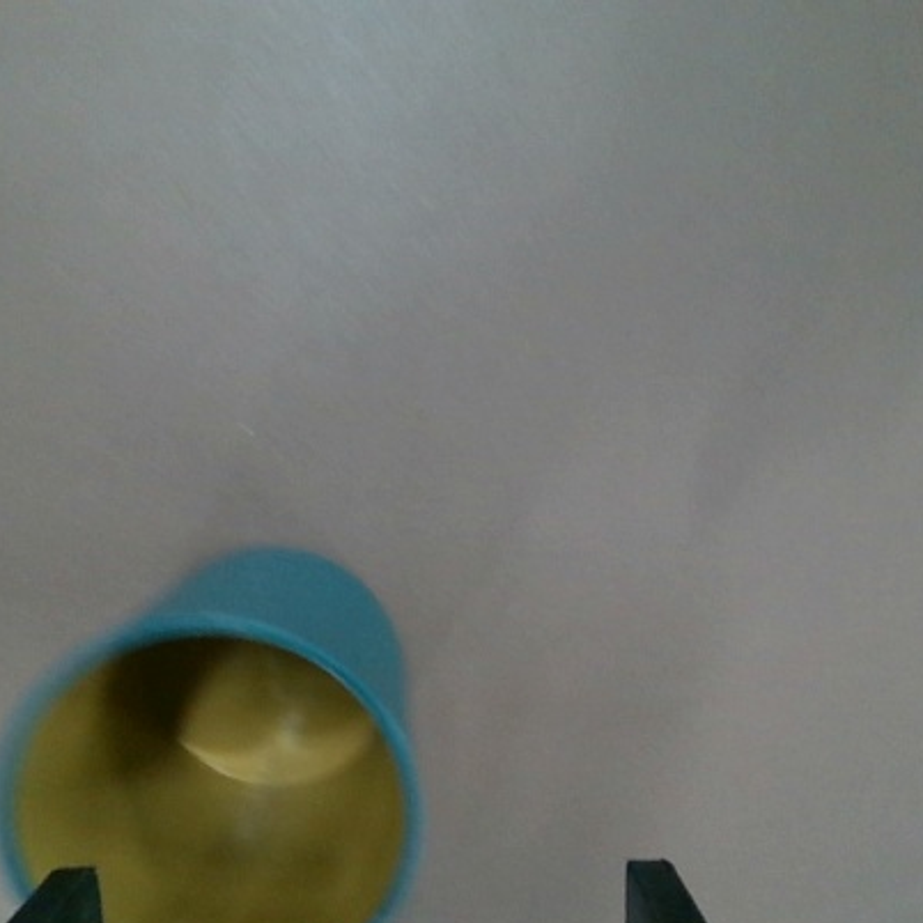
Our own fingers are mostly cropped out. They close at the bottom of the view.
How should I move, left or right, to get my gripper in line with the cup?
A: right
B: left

B: left

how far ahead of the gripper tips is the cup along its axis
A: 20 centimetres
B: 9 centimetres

B: 9 centimetres

